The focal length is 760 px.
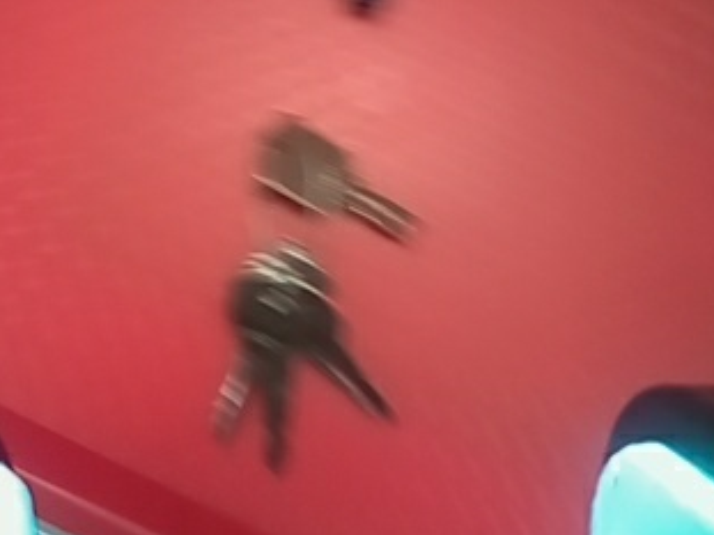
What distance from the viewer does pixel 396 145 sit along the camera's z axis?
255mm

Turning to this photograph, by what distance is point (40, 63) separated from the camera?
0.790 feet

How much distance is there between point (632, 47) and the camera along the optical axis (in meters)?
0.26

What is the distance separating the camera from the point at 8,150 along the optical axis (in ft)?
0.79

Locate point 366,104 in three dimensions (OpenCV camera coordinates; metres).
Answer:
(0.004, -0.055, 0.254)

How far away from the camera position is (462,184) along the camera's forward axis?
0.26m

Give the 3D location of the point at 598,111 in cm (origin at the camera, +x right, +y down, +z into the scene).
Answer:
(8.3, -5.3, 26.3)

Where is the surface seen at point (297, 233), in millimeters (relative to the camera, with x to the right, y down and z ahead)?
(-19, -11, 252)

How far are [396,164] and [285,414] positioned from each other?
3.55 inches

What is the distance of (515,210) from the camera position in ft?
0.85

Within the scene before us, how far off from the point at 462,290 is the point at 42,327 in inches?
5.46

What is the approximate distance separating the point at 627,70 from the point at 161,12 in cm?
16.2

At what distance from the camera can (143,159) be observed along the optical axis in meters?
0.24

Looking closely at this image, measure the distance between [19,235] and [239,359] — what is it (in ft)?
0.27

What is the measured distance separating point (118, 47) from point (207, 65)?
1.22 inches

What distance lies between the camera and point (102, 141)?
24.4cm

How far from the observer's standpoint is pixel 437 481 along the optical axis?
0.26 meters

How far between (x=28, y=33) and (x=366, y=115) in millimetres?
118
